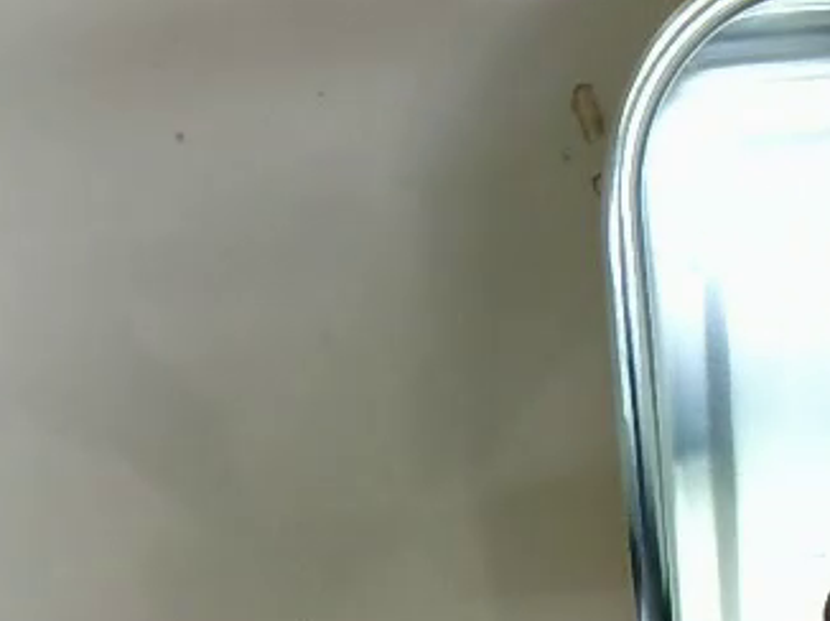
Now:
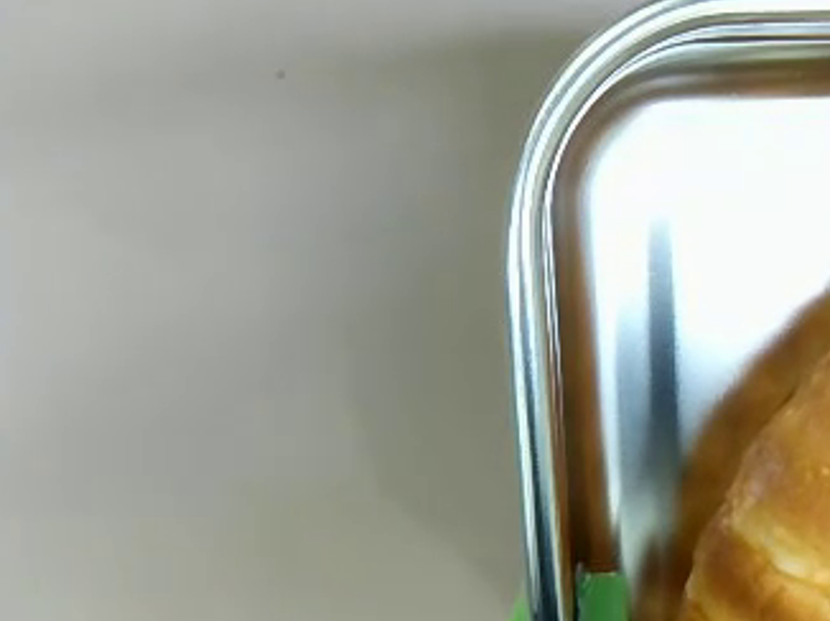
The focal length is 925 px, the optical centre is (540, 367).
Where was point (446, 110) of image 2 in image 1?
[394, 153]
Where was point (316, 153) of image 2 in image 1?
[238, 228]
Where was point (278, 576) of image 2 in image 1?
out of view
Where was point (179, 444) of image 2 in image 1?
[132, 585]
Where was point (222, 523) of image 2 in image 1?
out of view
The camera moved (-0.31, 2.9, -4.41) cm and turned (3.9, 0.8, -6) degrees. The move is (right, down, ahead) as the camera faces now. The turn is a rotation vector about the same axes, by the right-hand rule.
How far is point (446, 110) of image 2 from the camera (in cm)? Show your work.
Match in image 1: (394, 153)
Lens distortion: small
Corrected for the turn = (394, 153) rotated by (-3.9, -0.8, 6) degrees = (403, 203)
Shift in y = 203 − 110 = 93 px
Pixels from centre = 203 − 367 = -164 px
Depth = (focal length × move down − pixels from centre × move ahead) / shift = (925 × 2.9 − (-164) × (-4.41)) / 93 = (2682.5 − 723.24) / 93 = 1959.26 / 93 = 21.1 cm
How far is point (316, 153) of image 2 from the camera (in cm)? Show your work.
Match in image 1: (238, 228)
Lens distortion: too large to triangulate
Depth by eye ≈ 20.3 cm
